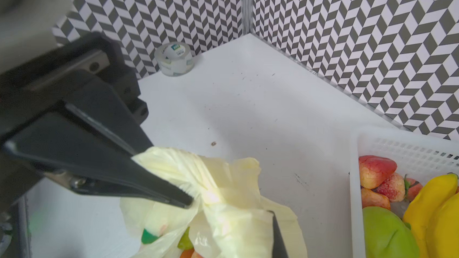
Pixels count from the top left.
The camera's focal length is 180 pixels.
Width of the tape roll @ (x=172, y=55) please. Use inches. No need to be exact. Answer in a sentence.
In reality, the tape roll @ (x=172, y=55) is 4 in wide.
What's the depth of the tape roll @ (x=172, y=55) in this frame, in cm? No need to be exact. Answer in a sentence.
The camera is separated from the tape roll @ (x=172, y=55) by 58 cm.
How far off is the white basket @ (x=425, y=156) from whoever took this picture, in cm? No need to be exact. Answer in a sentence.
The white basket @ (x=425, y=156) is at a depth of 30 cm.
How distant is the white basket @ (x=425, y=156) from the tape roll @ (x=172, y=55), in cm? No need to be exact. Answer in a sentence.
The distance from the tape roll @ (x=172, y=55) to the white basket @ (x=425, y=156) is 67 cm.
